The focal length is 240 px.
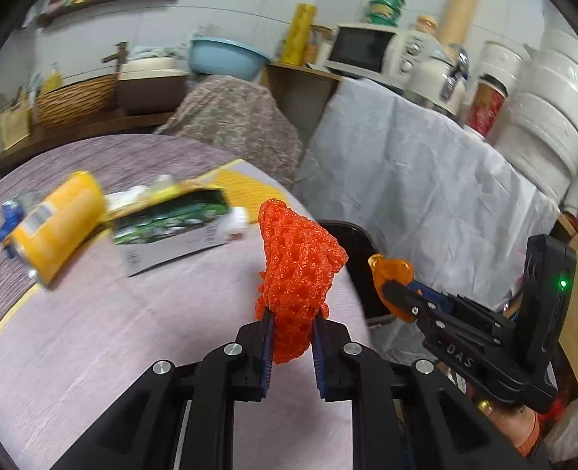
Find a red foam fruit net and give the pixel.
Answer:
(298, 271)

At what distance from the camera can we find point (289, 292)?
0.339 feet

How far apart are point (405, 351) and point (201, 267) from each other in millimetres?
575

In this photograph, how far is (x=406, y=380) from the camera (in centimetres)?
6.1

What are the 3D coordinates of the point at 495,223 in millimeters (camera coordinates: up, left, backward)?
(30, -435, -354)

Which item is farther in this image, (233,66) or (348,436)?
(233,66)

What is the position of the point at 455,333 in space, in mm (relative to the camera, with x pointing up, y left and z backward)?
(-59, -101, -107)

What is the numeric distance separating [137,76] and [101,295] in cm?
66.3

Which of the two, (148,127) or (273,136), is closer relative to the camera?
(148,127)

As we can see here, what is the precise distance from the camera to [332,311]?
0.217 metres

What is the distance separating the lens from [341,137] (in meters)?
0.676

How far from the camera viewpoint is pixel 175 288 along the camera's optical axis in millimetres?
190

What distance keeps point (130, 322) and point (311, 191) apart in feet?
2.448

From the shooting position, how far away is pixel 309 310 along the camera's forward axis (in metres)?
0.103

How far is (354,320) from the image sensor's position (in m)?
0.213

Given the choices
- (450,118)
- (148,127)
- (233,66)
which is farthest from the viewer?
(233,66)

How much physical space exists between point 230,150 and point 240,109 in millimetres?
158

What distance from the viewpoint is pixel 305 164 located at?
0.842 m
